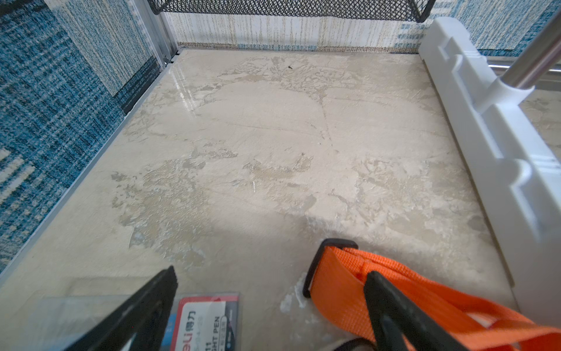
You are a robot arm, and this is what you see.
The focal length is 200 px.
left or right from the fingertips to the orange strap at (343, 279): right
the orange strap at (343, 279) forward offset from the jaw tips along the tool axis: 9 millimetres
